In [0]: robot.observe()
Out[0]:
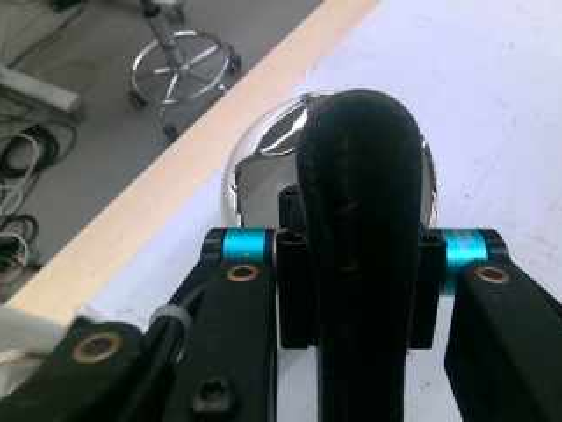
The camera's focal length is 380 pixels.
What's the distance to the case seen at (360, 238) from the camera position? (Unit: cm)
Relative to the camera, the case seen at (360, 238) sits at a depth of 7.2 cm.
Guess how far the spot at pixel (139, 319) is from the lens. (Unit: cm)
The spot at pixel (139, 319) appears at a camera distance of 30.4 cm.
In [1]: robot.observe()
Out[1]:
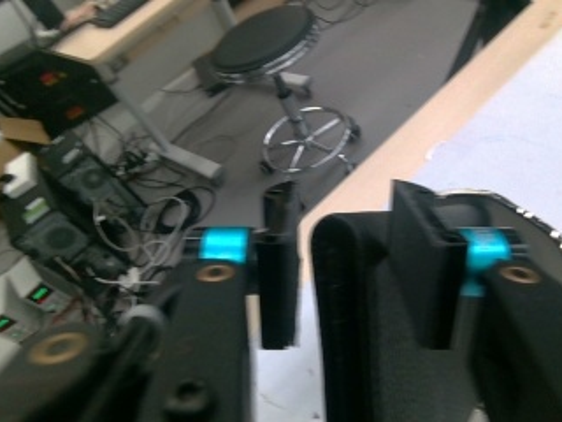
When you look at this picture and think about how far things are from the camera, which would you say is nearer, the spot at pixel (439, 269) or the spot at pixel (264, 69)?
Comparing how far the spot at pixel (439, 269) and the spot at pixel (264, 69) are from the camera, the nearer is the spot at pixel (439, 269).
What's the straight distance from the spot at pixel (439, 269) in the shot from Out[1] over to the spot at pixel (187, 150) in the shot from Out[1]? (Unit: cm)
The spot at pixel (187, 150) in the shot from Out[1] lies at a distance from the spot at pixel (439, 269) in the shot from Out[1] of about 182.1 cm.
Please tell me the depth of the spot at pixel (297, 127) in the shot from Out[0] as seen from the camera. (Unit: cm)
The camera sees the spot at pixel (297, 127) in the shot from Out[0] at a depth of 21.3 cm.
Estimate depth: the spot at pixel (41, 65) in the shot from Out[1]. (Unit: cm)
The camera is separated from the spot at pixel (41, 65) in the shot from Out[1] by 213.0 cm.
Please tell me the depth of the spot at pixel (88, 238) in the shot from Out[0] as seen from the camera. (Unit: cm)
Relative to the camera, the spot at pixel (88, 238) in the shot from Out[0] sits at a depth of 36.7 cm.
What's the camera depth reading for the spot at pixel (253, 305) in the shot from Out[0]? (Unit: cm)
Along the camera's viewing axis, the spot at pixel (253, 305) in the shot from Out[0] is 6.9 cm out.
